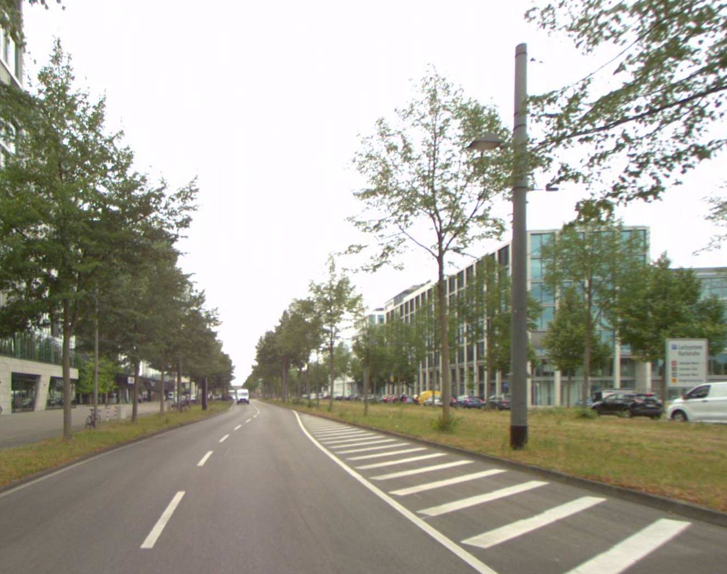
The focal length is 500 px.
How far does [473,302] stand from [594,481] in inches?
1217

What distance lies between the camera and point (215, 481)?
8.60 m

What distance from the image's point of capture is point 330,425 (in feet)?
77.0

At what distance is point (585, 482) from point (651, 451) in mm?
6351

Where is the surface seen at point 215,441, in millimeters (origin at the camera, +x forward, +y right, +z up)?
(16621, -5220, -5324)

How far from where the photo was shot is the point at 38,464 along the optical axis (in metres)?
9.49

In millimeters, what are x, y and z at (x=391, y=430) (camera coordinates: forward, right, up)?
(18363, 888, -5116)

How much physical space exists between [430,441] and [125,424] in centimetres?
1633

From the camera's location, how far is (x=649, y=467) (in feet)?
35.3

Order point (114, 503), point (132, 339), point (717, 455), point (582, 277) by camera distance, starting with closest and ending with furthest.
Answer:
point (114, 503)
point (717, 455)
point (132, 339)
point (582, 277)

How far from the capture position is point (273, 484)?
8.43 metres

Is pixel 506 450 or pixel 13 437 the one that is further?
pixel 13 437

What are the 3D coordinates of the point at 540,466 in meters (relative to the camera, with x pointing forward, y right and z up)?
(10.05, 3.16, -3.38)

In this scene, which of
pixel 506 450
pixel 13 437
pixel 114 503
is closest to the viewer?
pixel 114 503

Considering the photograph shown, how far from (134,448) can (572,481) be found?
12017mm

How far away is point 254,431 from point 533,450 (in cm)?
1164

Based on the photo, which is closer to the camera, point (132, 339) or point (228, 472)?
point (228, 472)

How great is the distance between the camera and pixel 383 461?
11579 millimetres

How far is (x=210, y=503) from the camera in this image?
22.3 ft

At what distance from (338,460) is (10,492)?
7.17 m

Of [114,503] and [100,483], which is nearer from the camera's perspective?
[114,503]

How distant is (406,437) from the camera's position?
1591 centimetres

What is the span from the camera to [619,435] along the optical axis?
18086 millimetres
